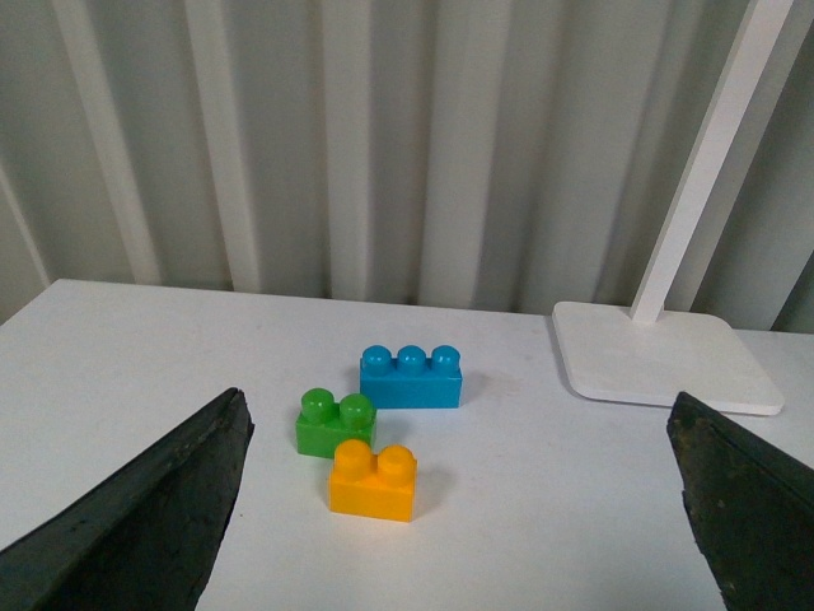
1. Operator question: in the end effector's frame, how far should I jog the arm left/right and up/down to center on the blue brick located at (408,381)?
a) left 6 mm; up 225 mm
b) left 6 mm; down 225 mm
b
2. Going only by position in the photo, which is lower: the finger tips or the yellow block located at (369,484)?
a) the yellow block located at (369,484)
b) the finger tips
a
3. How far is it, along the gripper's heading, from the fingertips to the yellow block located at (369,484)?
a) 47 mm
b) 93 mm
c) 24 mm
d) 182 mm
d
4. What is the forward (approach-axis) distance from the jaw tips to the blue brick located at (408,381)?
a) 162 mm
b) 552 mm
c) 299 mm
c
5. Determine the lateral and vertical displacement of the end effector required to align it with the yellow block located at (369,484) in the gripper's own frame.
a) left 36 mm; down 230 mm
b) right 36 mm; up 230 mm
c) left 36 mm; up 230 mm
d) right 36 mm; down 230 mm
a
